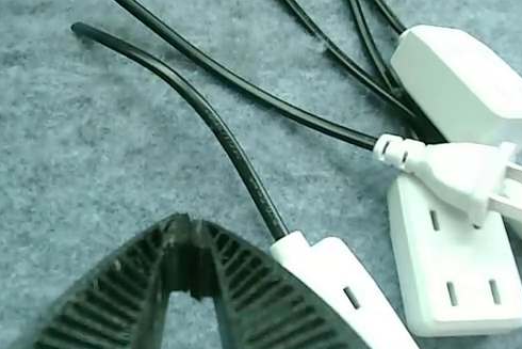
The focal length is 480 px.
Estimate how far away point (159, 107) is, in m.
0.189
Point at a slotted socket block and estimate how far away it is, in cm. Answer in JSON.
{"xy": [455, 269], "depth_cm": 14.4}
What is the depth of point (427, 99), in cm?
17.1
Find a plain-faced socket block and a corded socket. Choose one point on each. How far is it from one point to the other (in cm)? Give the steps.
Plain-faced socket block: at (470, 82), depth ≈ 15.5 cm
Corded socket: at (349, 291), depth ≈ 14.4 cm
Difference across the image ≈ 7.6 cm
Depth difference = 15.5 - 14.4 = 1.1 cm
Total distance = √(difference across the image² + depth difference²) = √(7.6² + 1.1²) = 7.7 cm
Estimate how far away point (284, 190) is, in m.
0.175
